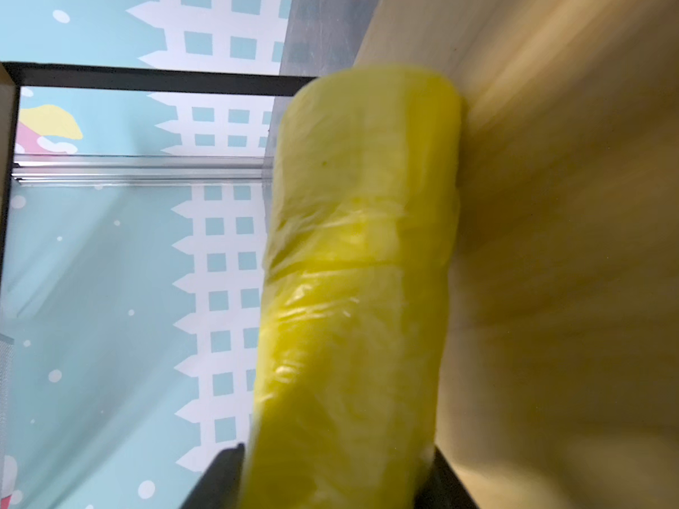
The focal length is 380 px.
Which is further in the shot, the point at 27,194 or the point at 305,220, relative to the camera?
the point at 27,194

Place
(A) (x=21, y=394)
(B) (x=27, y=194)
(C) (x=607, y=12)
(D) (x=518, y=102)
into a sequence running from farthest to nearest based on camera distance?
1. (B) (x=27, y=194)
2. (A) (x=21, y=394)
3. (D) (x=518, y=102)
4. (C) (x=607, y=12)

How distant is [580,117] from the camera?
0.266ft

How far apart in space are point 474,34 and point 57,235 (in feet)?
2.129

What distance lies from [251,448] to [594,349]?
7.6cm

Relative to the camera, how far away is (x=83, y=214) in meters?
0.579

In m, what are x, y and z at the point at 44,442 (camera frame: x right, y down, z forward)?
(-0.390, 0.231, 0.479)

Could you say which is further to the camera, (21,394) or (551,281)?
(21,394)

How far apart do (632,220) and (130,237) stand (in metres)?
0.646

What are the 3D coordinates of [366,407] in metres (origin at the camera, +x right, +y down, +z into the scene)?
(0.006, 0.030, 0.079)

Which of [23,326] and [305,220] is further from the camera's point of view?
[23,326]

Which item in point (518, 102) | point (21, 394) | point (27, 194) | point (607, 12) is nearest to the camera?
point (607, 12)

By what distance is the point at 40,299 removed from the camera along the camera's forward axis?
0.527 meters

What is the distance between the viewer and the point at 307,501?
0.074 meters

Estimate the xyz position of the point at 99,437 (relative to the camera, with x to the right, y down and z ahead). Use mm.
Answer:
(-328, 233, 498)

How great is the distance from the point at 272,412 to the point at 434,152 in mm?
72

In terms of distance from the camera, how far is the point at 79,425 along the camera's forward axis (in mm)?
496

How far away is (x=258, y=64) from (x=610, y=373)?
0.497 metres

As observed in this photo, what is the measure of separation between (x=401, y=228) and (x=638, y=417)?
0.057m

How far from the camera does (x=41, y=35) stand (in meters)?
0.396

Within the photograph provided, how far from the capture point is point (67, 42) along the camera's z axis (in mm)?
408

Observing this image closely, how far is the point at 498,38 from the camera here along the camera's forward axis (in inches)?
4.03

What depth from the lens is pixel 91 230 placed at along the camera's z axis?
1.886 feet
